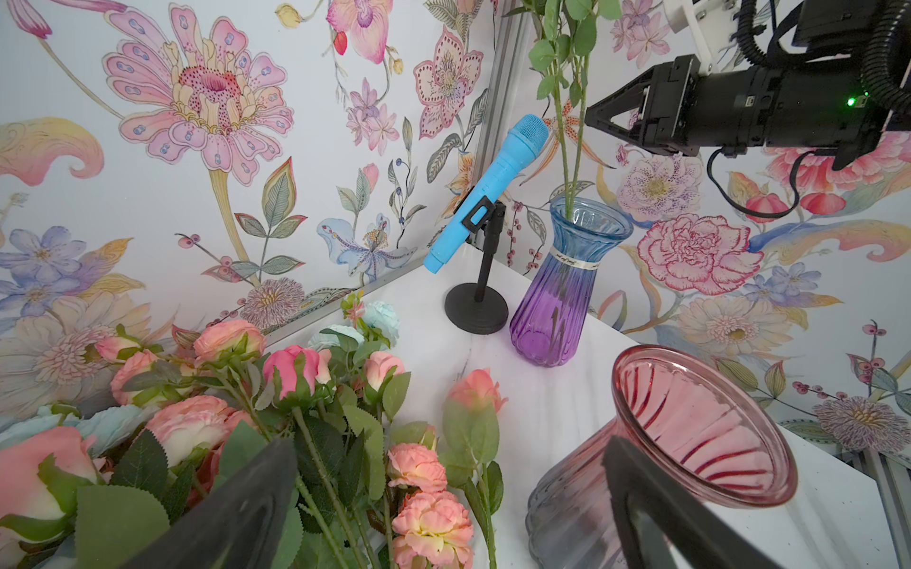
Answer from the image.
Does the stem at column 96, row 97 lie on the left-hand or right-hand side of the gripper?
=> left
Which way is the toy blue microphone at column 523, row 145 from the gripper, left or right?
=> right
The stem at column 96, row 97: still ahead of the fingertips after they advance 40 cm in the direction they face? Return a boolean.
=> False
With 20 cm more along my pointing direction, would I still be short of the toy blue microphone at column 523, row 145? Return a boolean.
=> True
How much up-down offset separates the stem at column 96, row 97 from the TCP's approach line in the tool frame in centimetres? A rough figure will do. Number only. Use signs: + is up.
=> 9
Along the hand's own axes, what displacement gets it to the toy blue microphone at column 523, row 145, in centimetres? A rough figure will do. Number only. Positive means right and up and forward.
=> [9, 5, 36]
